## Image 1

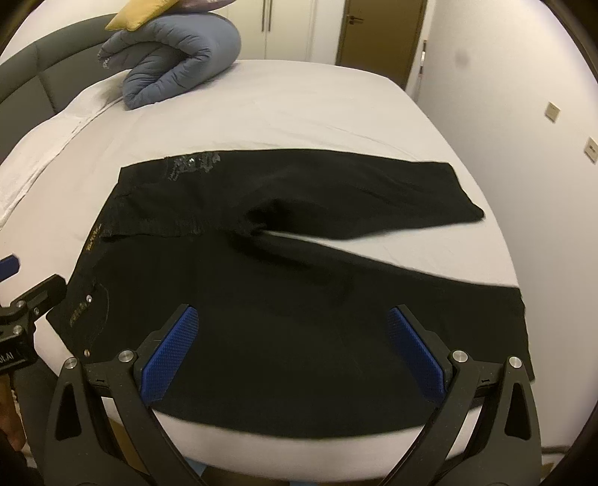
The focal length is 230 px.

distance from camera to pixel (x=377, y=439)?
22.1 centimetres
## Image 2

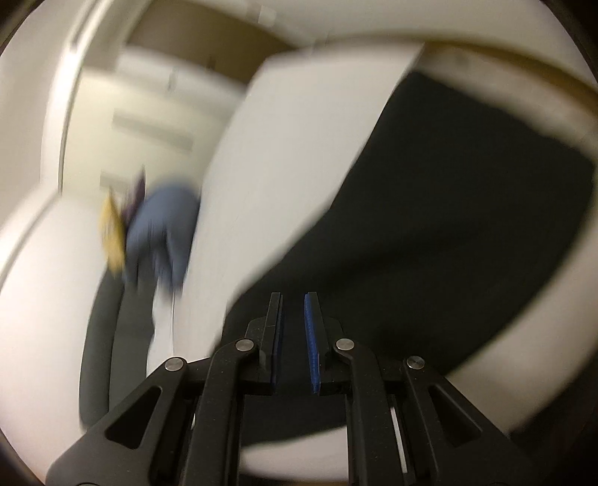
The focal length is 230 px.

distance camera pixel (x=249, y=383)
6.3 centimetres
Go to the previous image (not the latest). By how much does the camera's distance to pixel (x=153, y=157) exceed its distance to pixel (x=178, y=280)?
22.9 centimetres
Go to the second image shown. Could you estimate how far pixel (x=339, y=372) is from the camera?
6.6 centimetres
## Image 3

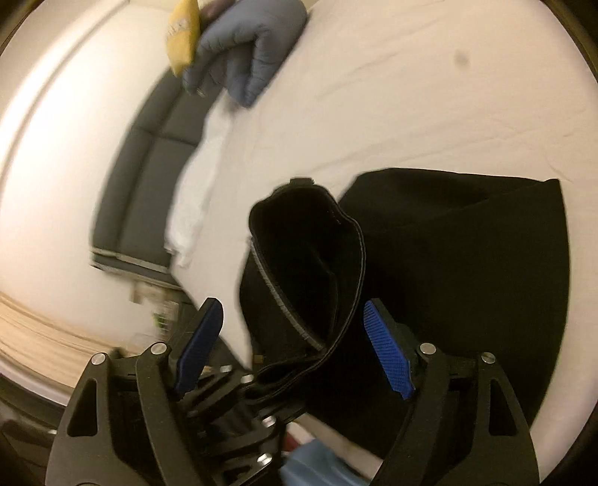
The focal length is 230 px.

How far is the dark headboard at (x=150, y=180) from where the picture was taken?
133.6 centimetres
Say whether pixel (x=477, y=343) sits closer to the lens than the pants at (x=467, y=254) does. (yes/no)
yes
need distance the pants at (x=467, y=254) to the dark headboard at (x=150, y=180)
173.9 centimetres
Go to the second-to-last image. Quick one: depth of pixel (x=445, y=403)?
4.9 centimetres
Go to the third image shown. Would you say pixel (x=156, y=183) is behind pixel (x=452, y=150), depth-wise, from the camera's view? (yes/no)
yes
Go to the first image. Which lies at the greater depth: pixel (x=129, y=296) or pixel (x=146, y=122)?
pixel (x=146, y=122)
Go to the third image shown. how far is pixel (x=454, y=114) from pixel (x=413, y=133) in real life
6.0 centimetres
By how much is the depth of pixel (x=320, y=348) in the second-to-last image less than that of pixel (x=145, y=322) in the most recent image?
139.4 centimetres
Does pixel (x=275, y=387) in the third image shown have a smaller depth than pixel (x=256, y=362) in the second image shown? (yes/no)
no
